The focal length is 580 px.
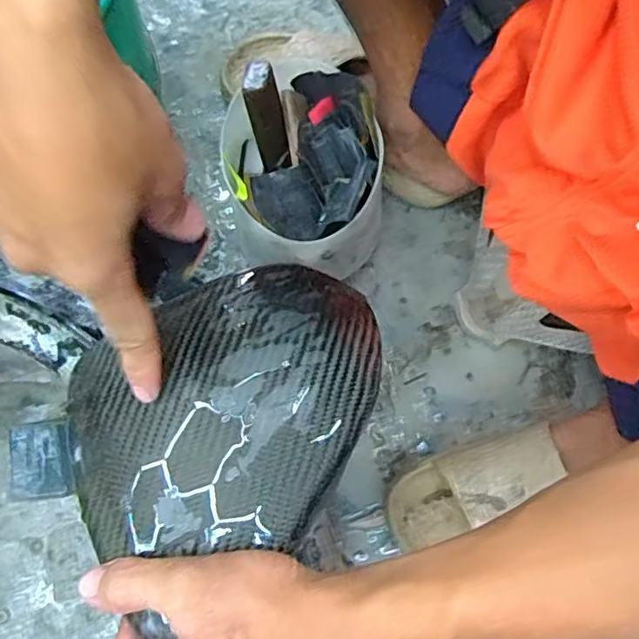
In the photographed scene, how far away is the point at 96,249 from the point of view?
0.227 metres

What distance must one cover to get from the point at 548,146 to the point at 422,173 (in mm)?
204

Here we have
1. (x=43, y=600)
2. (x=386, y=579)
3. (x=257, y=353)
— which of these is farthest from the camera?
(x=43, y=600)

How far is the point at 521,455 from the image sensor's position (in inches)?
18.84

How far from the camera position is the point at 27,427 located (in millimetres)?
554

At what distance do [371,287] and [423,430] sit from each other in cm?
15.4

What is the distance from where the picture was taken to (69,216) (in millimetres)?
215

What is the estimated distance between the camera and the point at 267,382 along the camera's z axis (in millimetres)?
314

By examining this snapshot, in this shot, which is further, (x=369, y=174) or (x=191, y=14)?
(x=191, y=14)

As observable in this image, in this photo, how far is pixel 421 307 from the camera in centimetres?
60.1

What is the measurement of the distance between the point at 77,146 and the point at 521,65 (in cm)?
32.3

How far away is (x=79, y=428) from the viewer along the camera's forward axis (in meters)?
0.314

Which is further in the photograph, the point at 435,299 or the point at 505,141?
the point at 435,299

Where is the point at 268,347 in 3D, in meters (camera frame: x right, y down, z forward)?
(-0.028, 0.016, 0.323)

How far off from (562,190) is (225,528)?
1.054 feet

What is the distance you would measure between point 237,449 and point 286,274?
113 mm

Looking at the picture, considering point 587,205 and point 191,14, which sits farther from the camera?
point 191,14

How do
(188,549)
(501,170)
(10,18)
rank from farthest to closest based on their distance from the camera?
(501,170)
(188,549)
(10,18)

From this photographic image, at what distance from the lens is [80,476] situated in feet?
0.997

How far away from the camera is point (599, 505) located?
226 millimetres

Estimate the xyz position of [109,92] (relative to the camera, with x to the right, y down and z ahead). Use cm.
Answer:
(-7.3, -7.8, 20.3)

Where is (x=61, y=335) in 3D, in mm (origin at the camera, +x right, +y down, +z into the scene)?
(-157, 10, 353)

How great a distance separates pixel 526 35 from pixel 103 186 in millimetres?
308
